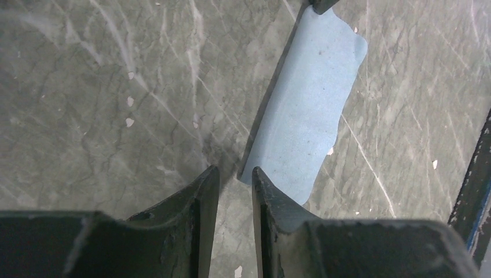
- the light-blue cloth @ (297, 132) forward offset from the jaw tips along the gripper's pointing direction: 4 cm
- sideways alignment to the light-blue cloth @ (297, 132): right by 4 cm
